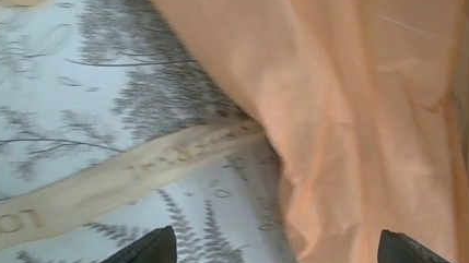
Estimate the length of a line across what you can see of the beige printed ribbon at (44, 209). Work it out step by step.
Real span ≈ 2.3 cm
Edges: (35, 190), (58, 235)
Span in the image = √((58 − 35)² + (235 − 190)²) = 51 px
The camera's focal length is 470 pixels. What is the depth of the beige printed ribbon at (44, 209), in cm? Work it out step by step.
Distance = focal length × real span ÷ span in the image = 470 × 2.3 ÷ 51 = 21.2 cm
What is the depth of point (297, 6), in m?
0.210
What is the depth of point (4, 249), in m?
0.210
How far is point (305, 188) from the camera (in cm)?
24.4
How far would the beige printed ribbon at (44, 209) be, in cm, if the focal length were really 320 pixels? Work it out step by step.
Distance = focal length × real span ÷ span in the image = 320 × 2.3 ÷ 51 = 14.4 cm
